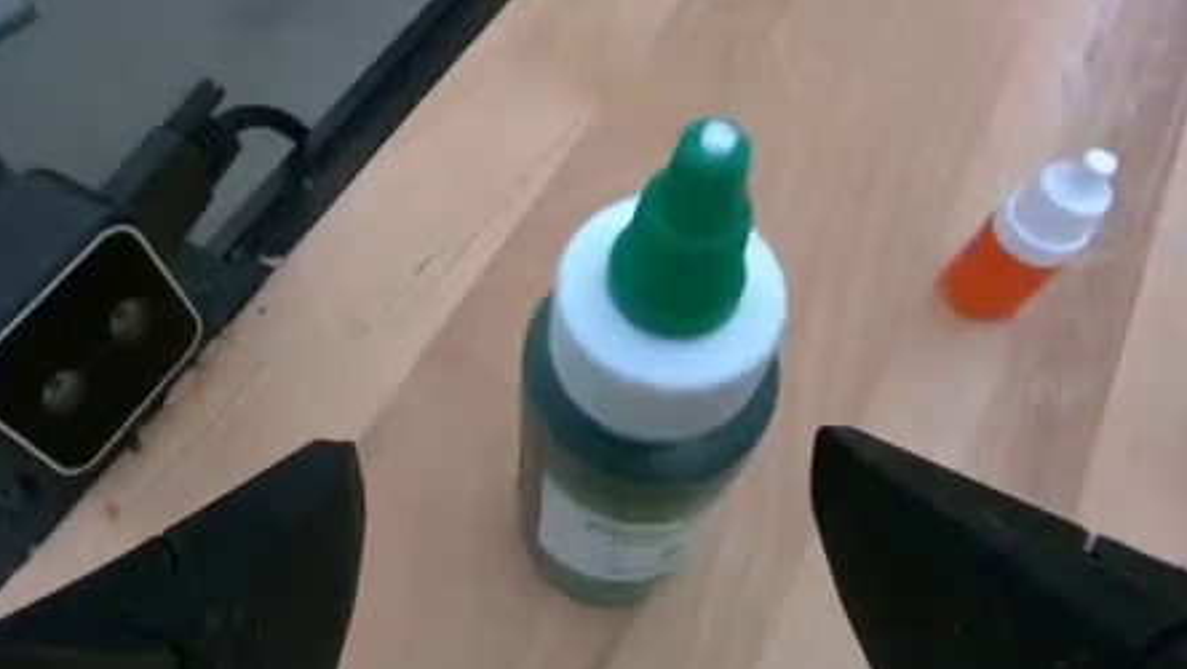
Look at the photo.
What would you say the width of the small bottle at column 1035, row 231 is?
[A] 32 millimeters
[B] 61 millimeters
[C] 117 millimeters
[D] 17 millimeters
D

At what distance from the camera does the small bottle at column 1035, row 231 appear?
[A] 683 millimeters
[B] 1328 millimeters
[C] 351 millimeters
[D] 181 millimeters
D

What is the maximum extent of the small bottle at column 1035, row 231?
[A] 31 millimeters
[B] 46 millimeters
B

